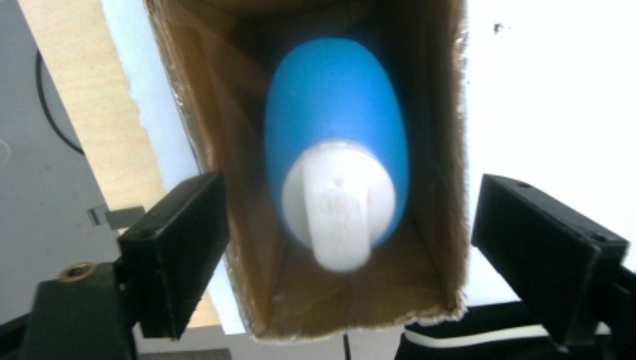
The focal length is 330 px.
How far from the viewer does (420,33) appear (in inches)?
5.40

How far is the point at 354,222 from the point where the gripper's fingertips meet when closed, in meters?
0.03

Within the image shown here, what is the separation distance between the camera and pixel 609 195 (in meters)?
0.28

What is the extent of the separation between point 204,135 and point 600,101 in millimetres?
307

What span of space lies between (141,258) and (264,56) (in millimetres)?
195

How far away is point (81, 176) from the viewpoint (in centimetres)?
105.2

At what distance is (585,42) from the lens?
0.25 m

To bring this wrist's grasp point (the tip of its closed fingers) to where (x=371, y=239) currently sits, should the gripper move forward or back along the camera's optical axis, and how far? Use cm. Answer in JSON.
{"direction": "back", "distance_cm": 2.2}

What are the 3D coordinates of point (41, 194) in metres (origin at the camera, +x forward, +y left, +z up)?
(1.086, 0.932, -0.047)

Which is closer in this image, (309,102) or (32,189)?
(309,102)

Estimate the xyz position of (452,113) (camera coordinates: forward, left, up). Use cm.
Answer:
(11.4, -4.7, 2.4)

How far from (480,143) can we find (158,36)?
257 mm

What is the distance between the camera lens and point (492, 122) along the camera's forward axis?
0.890 ft

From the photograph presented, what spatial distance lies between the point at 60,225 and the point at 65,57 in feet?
3.58

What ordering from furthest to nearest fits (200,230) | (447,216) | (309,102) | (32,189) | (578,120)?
(32,189), (578,120), (447,216), (309,102), (200,230)

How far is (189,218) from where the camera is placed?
0.256 feet

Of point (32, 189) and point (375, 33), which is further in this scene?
point (32, 189)

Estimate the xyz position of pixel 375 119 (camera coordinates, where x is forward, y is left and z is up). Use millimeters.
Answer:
(106, -19, 20)

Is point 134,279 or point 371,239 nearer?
point 134,279

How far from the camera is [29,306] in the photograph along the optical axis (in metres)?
1.25

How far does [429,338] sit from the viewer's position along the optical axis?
0.46 meters

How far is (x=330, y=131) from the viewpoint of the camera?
99 mm

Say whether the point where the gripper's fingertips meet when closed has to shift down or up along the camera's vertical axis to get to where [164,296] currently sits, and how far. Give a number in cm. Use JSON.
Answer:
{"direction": "down", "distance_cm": 1.7}

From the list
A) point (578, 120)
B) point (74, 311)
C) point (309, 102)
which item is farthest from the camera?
point (578, 120)

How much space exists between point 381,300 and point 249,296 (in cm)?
6.2

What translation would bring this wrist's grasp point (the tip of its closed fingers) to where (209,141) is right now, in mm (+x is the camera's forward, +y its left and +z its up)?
(14, 52, 23)

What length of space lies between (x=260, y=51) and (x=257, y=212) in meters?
0.12
